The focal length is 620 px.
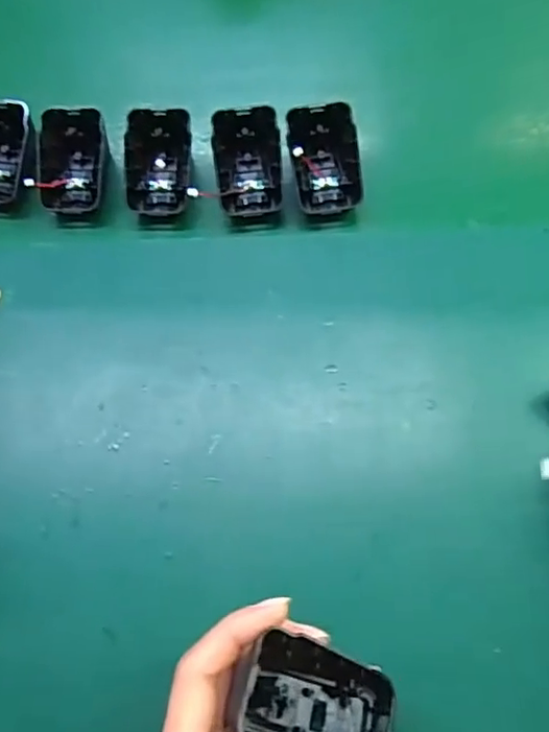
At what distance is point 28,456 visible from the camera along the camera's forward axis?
349 mm

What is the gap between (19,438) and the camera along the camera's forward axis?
0.35 m

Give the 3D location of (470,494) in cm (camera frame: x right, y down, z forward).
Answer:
(10.4, 6.8, 33.3)

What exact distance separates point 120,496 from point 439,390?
187mm

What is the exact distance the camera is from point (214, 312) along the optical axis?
0.38 meters

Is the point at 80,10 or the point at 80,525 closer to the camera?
the point at 80,525

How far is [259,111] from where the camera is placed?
0.40 m

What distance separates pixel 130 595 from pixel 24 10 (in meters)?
0.76

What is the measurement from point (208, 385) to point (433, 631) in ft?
0.57

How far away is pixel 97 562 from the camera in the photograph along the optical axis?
1.077 feet

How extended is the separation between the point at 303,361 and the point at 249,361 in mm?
31

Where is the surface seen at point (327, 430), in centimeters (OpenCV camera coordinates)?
(2.9, 3.6, 34.4)

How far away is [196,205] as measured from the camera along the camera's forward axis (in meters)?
0.42

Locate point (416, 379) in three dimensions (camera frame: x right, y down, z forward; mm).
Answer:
(81, 8, 354)

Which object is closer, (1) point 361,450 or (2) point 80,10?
(1) point 361,450

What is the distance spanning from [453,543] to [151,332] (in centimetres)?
20.8

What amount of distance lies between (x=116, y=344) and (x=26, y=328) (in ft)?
0.20

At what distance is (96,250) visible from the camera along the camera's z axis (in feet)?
1.35

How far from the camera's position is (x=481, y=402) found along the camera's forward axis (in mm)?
347

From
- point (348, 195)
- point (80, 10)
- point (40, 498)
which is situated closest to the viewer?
point (40, 498)

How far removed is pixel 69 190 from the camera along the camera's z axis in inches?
16.51

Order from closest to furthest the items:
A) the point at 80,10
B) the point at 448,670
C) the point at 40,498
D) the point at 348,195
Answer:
the point at 448,670 → the point at 40,498 → the point at 348,195 → the point at 80,10
